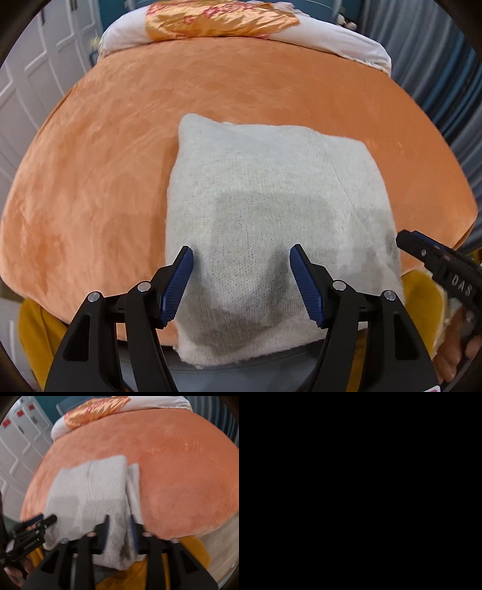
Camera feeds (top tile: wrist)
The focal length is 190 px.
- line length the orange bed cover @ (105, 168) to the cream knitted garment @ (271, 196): 25.8 centimetres
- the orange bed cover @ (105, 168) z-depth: 23.5 centimetres
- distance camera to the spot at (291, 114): 31.2 centimetres
